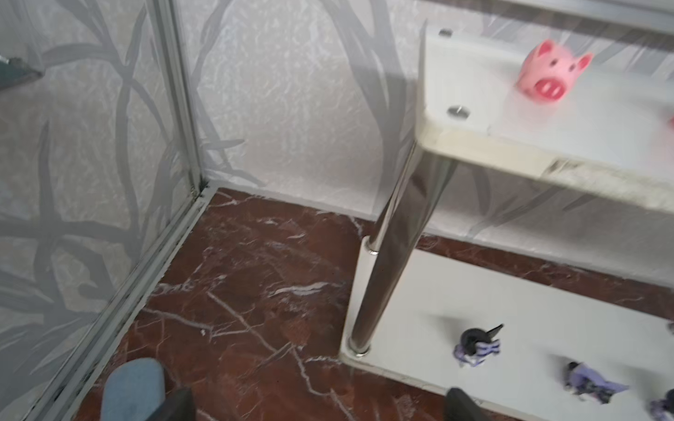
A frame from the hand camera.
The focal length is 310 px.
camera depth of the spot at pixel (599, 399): 0.35 m
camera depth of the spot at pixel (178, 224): 0.60 m
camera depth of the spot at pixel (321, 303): 0.49 m
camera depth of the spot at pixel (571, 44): 0.46 m
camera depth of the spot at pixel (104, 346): 0.41 m
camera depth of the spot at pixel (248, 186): 0.66 m
